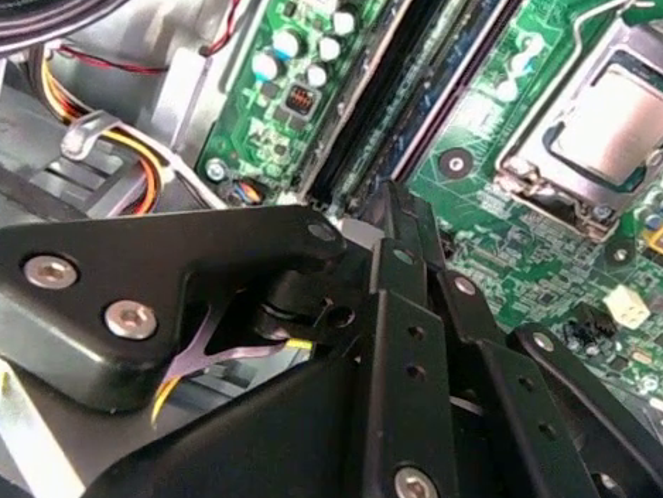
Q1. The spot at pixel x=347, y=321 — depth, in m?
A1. 0.113 meters

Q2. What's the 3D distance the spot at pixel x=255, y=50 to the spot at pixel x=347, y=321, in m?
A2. 0.107 meters

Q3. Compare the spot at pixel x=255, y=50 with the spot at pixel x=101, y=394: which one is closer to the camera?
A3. the spot at pixel x=101, y=394

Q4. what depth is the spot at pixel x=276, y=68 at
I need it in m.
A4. 0.178 meters

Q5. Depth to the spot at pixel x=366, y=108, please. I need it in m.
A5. 0.185 meters

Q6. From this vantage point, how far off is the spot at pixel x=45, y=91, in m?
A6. 0.165 meters

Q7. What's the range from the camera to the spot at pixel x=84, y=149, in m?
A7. 0.169 meters

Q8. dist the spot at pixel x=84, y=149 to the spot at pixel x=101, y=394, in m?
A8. 0.116 meters

